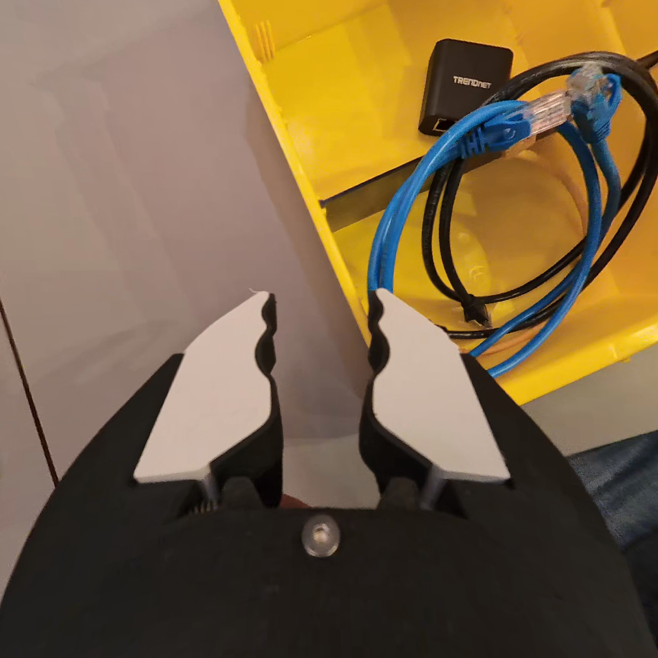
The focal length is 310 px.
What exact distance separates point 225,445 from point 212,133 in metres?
0.232

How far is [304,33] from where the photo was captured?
0.676 ft

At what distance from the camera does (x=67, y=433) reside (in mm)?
225

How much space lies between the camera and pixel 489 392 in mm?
80

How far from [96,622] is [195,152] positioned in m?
0.250

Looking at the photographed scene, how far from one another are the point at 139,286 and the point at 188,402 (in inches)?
7.29

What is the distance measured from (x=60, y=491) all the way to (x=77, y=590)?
0.020 metres

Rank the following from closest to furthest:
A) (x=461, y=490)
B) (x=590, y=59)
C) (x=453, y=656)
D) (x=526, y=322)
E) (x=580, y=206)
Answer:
1. (x=453, y=656)
2. (x=461, y=490)
3. (x=590, y=59)
4. (x=526, y=322)
5. (x=580, y=206)

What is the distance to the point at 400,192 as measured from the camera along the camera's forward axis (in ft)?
0.465

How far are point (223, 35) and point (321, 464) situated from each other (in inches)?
12.57

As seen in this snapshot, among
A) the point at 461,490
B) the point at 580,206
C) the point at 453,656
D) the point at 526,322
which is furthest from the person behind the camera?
the point at 580,206

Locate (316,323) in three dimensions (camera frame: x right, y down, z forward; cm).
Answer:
(-1.0, -0.5, 23.1)

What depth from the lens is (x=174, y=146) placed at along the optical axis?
0.216 meters

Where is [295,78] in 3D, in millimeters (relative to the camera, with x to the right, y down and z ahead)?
(-24, -178, 213)

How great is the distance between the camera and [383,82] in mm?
218

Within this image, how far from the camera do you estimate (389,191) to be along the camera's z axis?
19.4cm

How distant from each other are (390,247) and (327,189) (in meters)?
0.102

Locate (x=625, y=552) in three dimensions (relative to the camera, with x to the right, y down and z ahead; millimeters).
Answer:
(216, 163, 239)

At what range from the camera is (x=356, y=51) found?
0.704 ft

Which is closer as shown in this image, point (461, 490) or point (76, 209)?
point (461, 490)

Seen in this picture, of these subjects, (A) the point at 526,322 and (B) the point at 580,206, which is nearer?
(A) the point at 526,322

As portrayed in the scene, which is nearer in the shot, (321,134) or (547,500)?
(547,500)

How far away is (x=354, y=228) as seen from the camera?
0.224m
